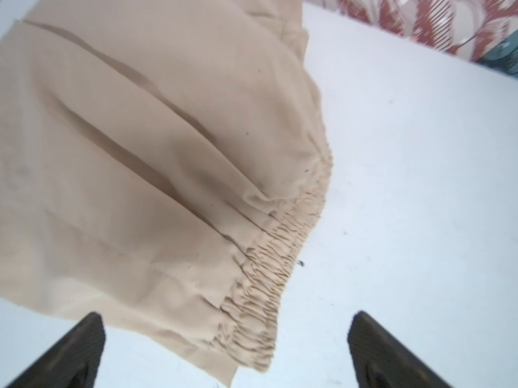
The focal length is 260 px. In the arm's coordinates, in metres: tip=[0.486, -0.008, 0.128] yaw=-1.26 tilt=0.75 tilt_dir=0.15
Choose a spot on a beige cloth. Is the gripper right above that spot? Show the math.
Beige cloth: at (114, 182)
Spot straight below the gripper: (206, 297)
Error right in the image ≈ -0.056 m
Error up in the image ≈ 0.062 m
Image right, in the arm's axes = (cos(yaw), sin(yaw)) = (cos(-1.26), sin(-1.26)) = (0.306, -0.952)
Image up, in the arm's axes = (-sin(yaw), cos(yaw)) = (0.952, 0.306)
Move = error right × image right + error up × image up = -0.056 × (0.306, -0.952) + 0.062 × (0.952, 0.306) = (0.042, 0.072) m
Target = tip + move = (0.486, -0.008) + (0.042, 0.072) = (0.528, 0.064) m
Distance to move = √(0.042² + 0.072²) = 0.083 m
Lined up (within 0.02 m)? 0.083 ≥ 0.02, so no
